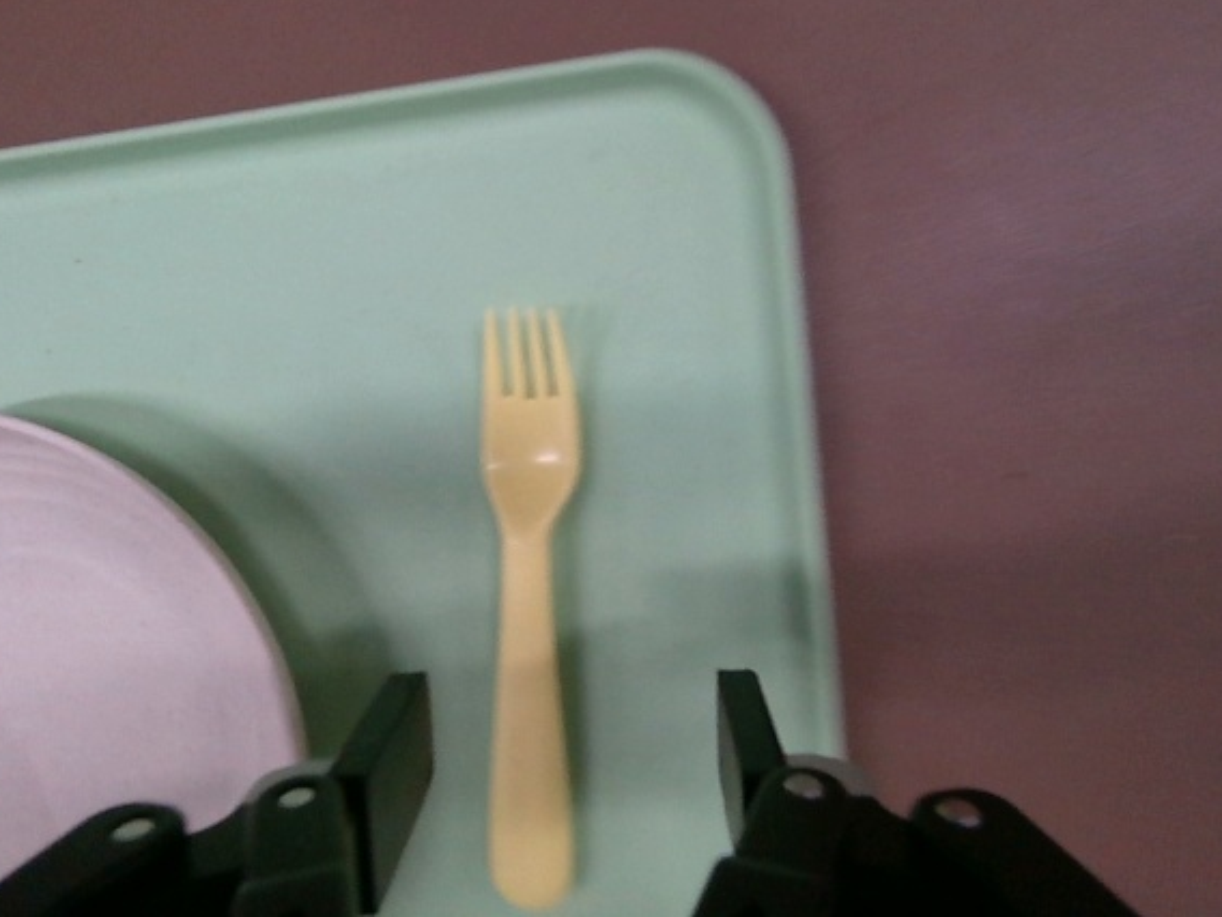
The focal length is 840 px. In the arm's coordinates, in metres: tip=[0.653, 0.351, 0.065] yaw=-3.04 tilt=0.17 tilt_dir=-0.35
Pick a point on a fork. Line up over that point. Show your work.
Fork: pixel (530, 511)
Where the gripper would land: (615, 623)
Gap right in the picture ≈ -0.020 m
Gap up in the picture ≈ 0.031 m
Picture right, in the arm's axes = (cos(yaw), sin(yaw)) = (cos(-3.04), sin(-3.04)) = (-0.995, -0.101)
Picture up, in the arm's axes = (-sin(yaw), cos(yaw)) = (0.101, -0.995)
Move = gap right × picture right + gap up × picture up = -0.020 × (-0.995, -0.101) + 0.031 × (0.101, -0.995) = (0.023, -0.029) m
New position = tip + move = (0.653, 0.351) + (0.023, -0.029) = (0.676, 0.322) m
Length of the move = √(0.023² + (-0.029)²) = 0.037 m
Lined up before the move (within 0.02 m)? 0.037 ≥ 0.02, so no
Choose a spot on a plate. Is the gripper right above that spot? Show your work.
Plate: pixel (82, 614)
Where the gripper would land: (615, 623)
Gap right in the picture ≈ -0.153 m
Gap up in the picture ≈ -0.001 m
Picture right, in the arm's axes = (cos(yaw), sin(yaw)) = (cos(-3.04), sin(-3.04)) = (-0.995, -0.101)
Picture up, in the arm's axes = (-sin(yaw), cos(yaw)) = (0.101, -0.995)
Move = gap right × picture right + gap up × picture up = -0.153 × (-0.995, -0.101) + (-0.001) × (0.101, -0.995) = (0.152, 0.016) m
New position = tip + move = (0.653, 0.351) + (0.152, 0.016) = (0.805, 0.367) m
Length of the move = √(0.152² + 0.016²) = 0.153 m
Lined up (within 0.02 m)? 0.153 ≥ 0.02, so no
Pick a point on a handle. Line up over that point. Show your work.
Handle: pixel (530, 745)
Where the gripper would land: (615, 623)
Gap right in the picture ≈ -0.021 m
Gap up in the picture ≈ -0.030 m
Picture right, in the arm's axes = (cos(yaw), sin(yaw)) = (cos(-3.04), sin(-3.04)) = (-0.995, -0.101)
Picture up, in the arm's axes = (-sin(yaw), cos(yaw)) = (0.101, -0.995)
Move = gap right × picture right + gap up × picture up = -0.021 × (-0.995, -0.101) + (-0.030) × (0.101, -0.995) = (0.018, 0.032) m
New position = tip + move = (0.653, 0.351) + (0.018, 0.032) = (0.671, 0.383) m
Length of the move = √(0.018² + 0.032²) = 0.037 m
Lined up before the move (within 0.02 m)? 0.037 ≥ 0.02, so no
